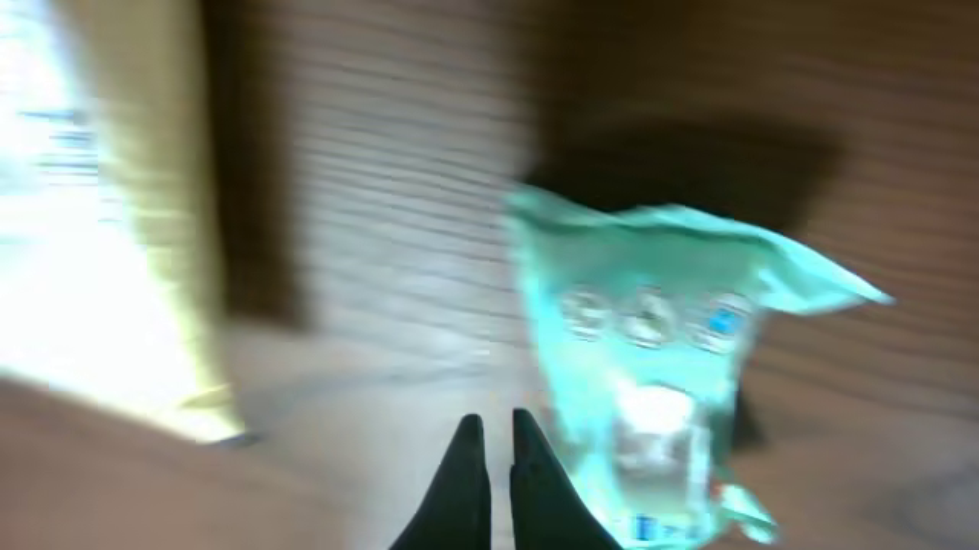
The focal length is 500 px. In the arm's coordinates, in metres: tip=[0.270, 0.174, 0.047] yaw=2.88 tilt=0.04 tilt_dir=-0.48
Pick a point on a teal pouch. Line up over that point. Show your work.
Teal pouch: at (653, 283)
Where the gripper would land: (494, 305)
Offset right in the picture ≈ 0.037 m
Offset up in the picture ≈ 0.023 m
Picture right, in the arm's axes = (cos(yaw), sin(yaw)) = (cos(2.88), sin(2.88)) = (-0.966, 0.259)
Picture up, in the arm's axes = (-sin(yaw), cos(yaw)) = (-0.259, -0.966)
Move = offset right × picture right + offset up × picture up = 0.037 × (-0.966, 0.259) + 0.023 × (-0.259, -0.966) = (-0.042, -0.013) m
New position = tip + move = (0.270, 0.174) + (-0.042, -0.013) = (0.228, 0.161) m
Distance to move = √((-0.042)² + (-0.013)²) = 0.044 m
Already lined up (within 0.02 m)? 0.044 ≥ 0.02, so no
